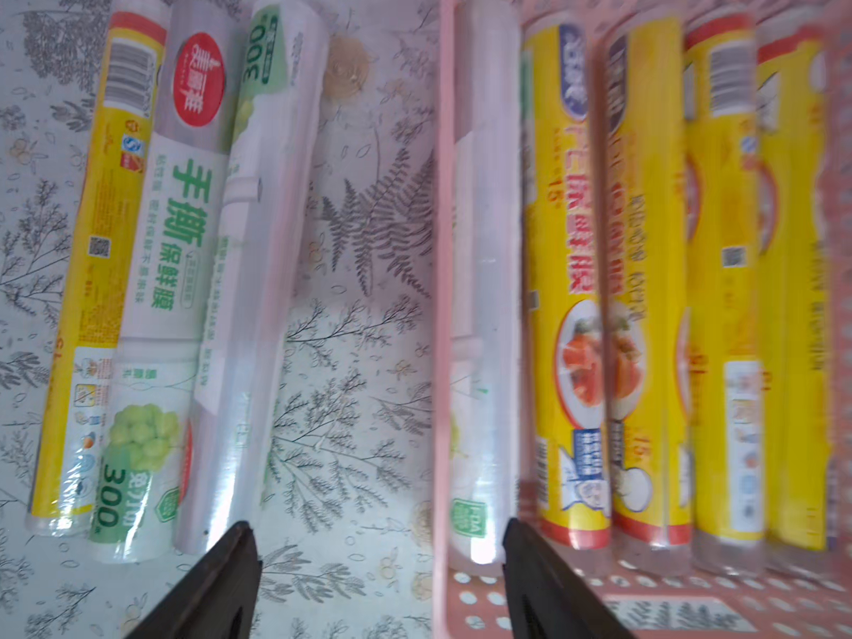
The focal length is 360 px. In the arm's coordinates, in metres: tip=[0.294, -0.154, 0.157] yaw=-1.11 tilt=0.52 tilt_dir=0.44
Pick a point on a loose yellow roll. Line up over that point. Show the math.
Loose yellow roll: at (92, 276)
Going straight down, the gripper lands at: (385, 419)
Gap right in the picture: about -0.173 m
Gap up in the picture: about 0.087 m
Picture right, in the arm's axes = (cos(yaw), sin(yaw)) = (cos(-1.11), sin(-1.11)) = (0.445, -0.896)
Picture up, in the arm's axes = (-sin(yaw), cos(yaw)) = (0.896, 0.445)
Move = gap right * picture right + gap up * picture up = -0.173 * (0.445, -0.896) + 0.087 * (0.896, 0.445) = (0.001, 0.194) m
Goal = tip + move = (0.294, -0.154) + (0.001, 0.194) = (0.295, 0.040) m
Distance to move = sqrt(0.001^2 + 0.194^2) = 0.194 m
Lined up already (within 0.02 m)? 0.194 >= 0.02, so no
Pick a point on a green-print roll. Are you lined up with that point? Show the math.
Green-print roll: at (168, 250)
Going straight down, the gripper lands at: (385, 419)
Gap right in the picture: about -0.124 m
Gap up in the picture: about 0.099 m
Picture right, in the arm's axes = (cos(yaw), sin(yaw)) = (cos(-1.11), sin(-1.11)) = (0.445, -0.896)
Picture up, in the arm's axes = (-sin(yaw), cos(yaw)) = (0.896, 0.445)
Move = gap right * picture right + gap up * picture up = -0.124 * (0.445, -0.896) + 0.099 * (0.896, 0.445) = (0.034, 0.155) m
Goal = tip + move = (0.294, -0.154) + (0.034, 0.155) = (0.328, 0.001) m
Distance to move = sqrt(0.034^2 + 0.155^2) = 0.159 m
Lined up (within 0.02 m)? 0.159 >= 0.02, so no
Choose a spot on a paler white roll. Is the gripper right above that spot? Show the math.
Paler white roll: at (256, 265)
Going straight down, the gripper lands at: (385, 419)
Gap right in the picture: about -0.075 m
Gap up in the picture: about 0.091 m
Picture right, in the arm's axes = (cos(yaw), sin(yaw)) = (cos(-1.11), sin(-1.11)) = (0.445, -0.896)
Picture up, in the arm's axes = (-sin(yaw), cos(yaw)) = (0.896, 0.445)
Move = gap right * picture right + gap up * picture up = -0.075 * (0.445, -0.896) + 0.091 * (0.896, 0.445) = (0.048, 0.108) m
Goal = tip + move = (0.294, -0.154) + (0.048, 0.108) = (0.342, -0.046) m
Distance to move = sqrt(0.048^2 + 0.108^2) = 0.118 m
Lined up (within 0.02 m)? 0.118 >= 0.02, so no
